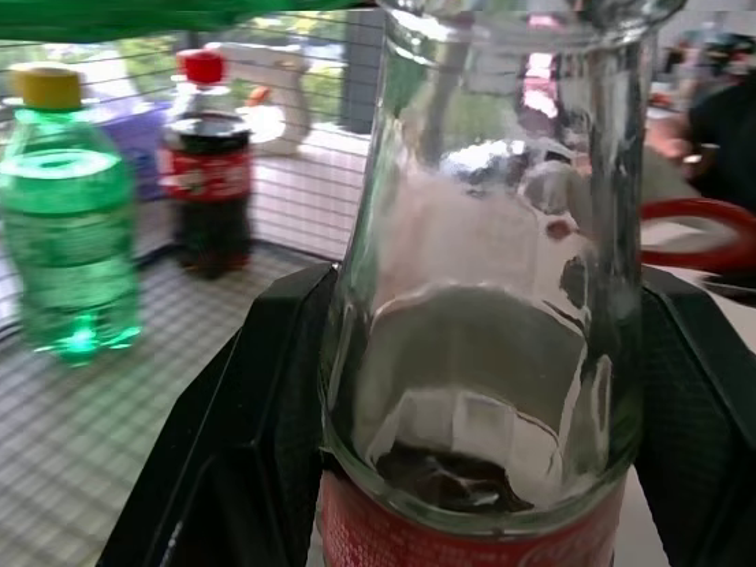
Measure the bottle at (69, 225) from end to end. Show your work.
Real size ~ 15.7 cm
Endpoints: (45, 65), (90, 358)
Apparent size = sqrt((90 - 45)**2 + (358 - 65)**2) = 296 px
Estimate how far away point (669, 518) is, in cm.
6.6
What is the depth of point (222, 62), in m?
0.35
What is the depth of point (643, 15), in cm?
6.6
